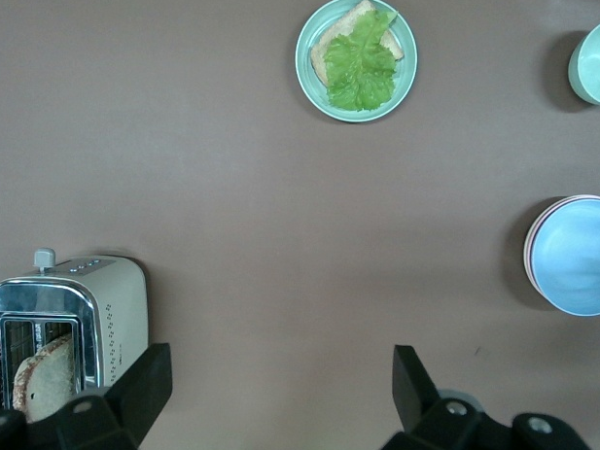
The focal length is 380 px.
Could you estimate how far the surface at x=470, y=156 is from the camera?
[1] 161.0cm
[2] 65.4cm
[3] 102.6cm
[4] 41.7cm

[2]

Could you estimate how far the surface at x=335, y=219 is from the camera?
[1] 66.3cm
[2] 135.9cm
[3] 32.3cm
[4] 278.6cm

[1]

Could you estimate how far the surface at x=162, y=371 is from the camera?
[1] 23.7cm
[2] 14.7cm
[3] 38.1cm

[2]

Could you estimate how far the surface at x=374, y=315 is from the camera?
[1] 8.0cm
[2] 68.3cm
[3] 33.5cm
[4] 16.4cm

[2]

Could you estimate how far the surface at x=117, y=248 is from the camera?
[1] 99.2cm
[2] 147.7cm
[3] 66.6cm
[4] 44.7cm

[3]

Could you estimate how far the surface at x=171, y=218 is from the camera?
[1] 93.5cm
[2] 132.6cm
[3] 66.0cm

[3]

